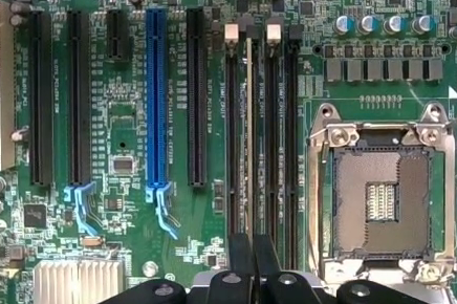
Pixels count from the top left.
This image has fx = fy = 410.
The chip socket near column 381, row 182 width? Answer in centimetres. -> 4.9 centimetres
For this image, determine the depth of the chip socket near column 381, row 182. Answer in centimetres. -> 21.3 centimetres
